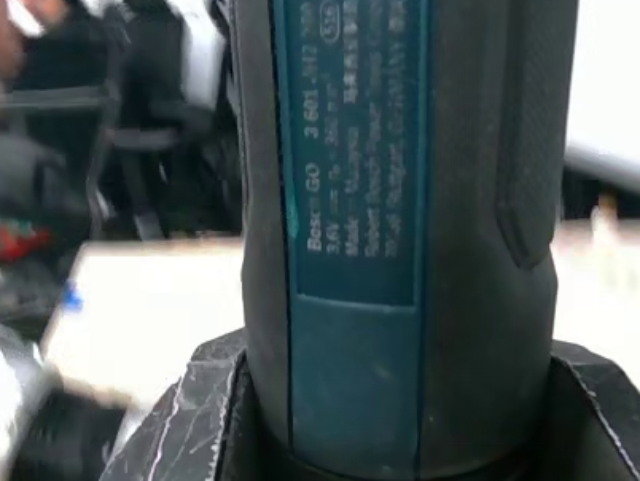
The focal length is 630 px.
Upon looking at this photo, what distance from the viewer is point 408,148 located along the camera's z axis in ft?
0.19

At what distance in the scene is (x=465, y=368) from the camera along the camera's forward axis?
0.06 metres

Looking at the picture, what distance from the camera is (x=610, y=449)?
2.40 inches

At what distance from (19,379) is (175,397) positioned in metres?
0.22

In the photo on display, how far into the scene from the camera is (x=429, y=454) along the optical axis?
0.07 meters

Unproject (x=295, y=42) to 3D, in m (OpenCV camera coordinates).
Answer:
(-0.002, -0.018, 0.059)

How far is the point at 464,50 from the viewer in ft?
0.18

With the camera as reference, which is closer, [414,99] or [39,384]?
[414,99]

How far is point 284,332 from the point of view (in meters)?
0.07

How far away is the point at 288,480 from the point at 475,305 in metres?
0.03

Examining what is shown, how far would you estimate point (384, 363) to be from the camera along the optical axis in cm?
6.2

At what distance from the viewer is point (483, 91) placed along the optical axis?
2.25 inches

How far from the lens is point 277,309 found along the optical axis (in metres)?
0.07

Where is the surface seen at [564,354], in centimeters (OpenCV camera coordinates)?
(3.0, 1.4, 7.6)

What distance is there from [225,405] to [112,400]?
0.744ft

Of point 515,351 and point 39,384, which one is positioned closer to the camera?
point 515,351

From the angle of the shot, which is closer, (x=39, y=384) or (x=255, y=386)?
(x=255, y=386)

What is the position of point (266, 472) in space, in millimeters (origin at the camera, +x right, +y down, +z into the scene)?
(-7, 29, 76)

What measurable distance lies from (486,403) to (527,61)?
0.04 meters
